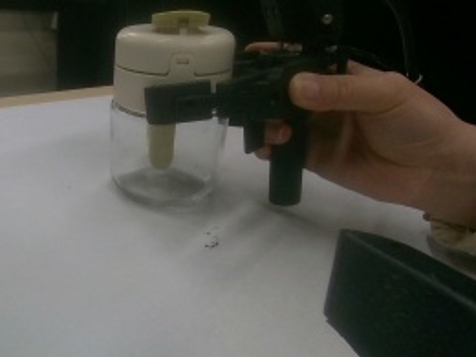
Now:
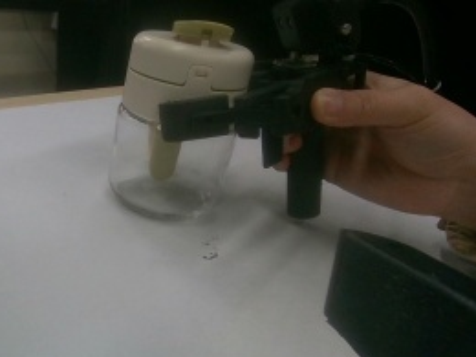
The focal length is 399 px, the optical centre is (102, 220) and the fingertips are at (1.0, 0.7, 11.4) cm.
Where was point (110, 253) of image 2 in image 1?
[114, 242]
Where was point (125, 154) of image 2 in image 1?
[123, 147]
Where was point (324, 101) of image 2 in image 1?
[301, 85]
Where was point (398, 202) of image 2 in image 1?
[374, 189]
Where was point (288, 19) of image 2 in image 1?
[273, 8]
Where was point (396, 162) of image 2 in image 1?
[372, 149]
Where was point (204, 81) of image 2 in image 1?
[185, 68]
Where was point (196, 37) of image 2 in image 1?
[174, 27]
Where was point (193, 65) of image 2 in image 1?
[174, 54]
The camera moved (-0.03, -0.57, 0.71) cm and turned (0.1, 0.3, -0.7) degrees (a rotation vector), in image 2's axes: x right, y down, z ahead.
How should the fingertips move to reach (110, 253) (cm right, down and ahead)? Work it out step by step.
Same point in image 1: (114, 242)
Lens distortion: small
With the camera's turn undone = (114, 242) rotated by (-0.1, -0.3, 0.7) degrees = (112, 243)
Parallax in y = 243 - 253 = -10 px
Pixels from centre = 243 - 220 = 23 px
Depth = (focal length * move down - pixels from centre * move ahead) / parallax = (399 * (-0.57) - 23 * 0.71) / (-10) = (-227.43 - 16.33) / (-10) = -243.76 / (-10) = 24.4 cm
Right of the camera = (x - centre x) * depth / focal length = (110 - 102) * 24.4 / 399 = 0.5 cm
Down from the camera = (y - centre y) * depth / focal length = (253 - 220) * 24.4 / 399 = 2.0 cm
From the fingertips = (right, down, depth) - fingertips = (0.5, 2.0, 24.4) - (1.0, 0.7, 11.4) = (-0.5, 1.3, 13.0) cm
Is that point where the fingertips would close? no
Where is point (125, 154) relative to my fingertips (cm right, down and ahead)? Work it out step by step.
Same point in image 1: (123, 147)
Lens distortion: small
With the camera's turn undone = (123, 147) rotated by (-0.1, -0.3, 0.7) degrees = (122, 148)
Parallax in y = 148 - 154 = -6 px, too small to triangulate
Depth ≈ 27.3 cm
Right of the camera = (x - centre x) * depth / focal length = (125 - 102) * 27.3 / 399 = 1.6 cm
Down from the camera = (y - centre y) * depth / focal length = (154 - 220) * 27.3 / 399 = -4.5 cm
From the fingertips = (right, down, depth) - fingertips = (1.6, -4.5, 27.3) - (1.0, 0.7, 11.4) = (0.6, -5.2, 15.9) cm
Is that point where the fingertips would close? no
